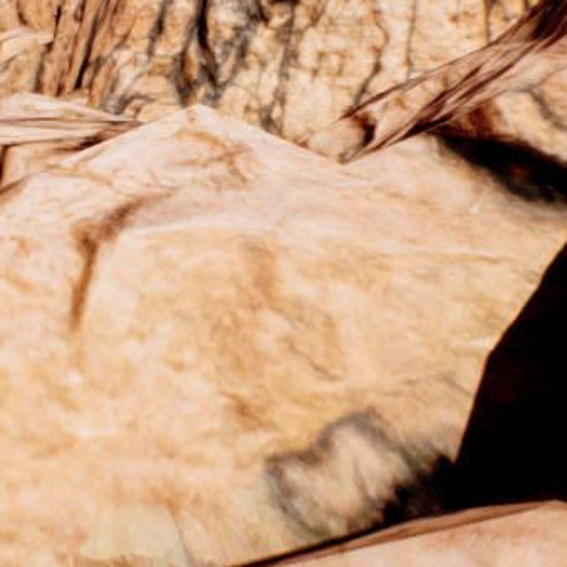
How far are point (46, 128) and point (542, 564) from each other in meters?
6.30

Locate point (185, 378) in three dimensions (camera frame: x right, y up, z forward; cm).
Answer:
(-73, -67, 402)

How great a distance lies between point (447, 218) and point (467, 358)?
1.40 metres

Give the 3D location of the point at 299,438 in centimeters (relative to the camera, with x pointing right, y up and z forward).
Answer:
(7, -102, 397)

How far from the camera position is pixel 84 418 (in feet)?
12.6

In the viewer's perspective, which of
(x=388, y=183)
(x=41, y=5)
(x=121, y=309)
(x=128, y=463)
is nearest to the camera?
(x=128, y=463)

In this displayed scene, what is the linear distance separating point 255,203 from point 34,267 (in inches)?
79.8

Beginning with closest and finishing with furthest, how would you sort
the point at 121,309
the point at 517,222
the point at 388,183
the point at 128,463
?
the point at 128,463
the point at 121,309
the point at 517,222
the point at 388,183

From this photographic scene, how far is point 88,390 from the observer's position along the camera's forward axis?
3.90 metres

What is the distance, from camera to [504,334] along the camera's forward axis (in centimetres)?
443

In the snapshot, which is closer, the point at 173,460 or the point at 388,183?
the point at 173,460

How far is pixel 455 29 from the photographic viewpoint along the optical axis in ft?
47.4

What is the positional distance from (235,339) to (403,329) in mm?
1268

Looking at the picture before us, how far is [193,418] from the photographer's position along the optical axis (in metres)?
3.93

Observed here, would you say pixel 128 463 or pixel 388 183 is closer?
pixel 128 463

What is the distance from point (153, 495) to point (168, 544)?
11.2 inches

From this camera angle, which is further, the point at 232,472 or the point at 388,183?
the point at 388,183

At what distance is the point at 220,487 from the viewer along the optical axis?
3787 millimetres

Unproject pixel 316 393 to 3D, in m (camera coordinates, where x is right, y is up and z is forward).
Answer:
(0.20, -0.75, 4.10)

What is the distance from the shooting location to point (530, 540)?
9.20 feet

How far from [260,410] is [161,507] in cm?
89

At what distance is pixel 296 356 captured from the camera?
13.7ft

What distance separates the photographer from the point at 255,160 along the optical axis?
5514 mm
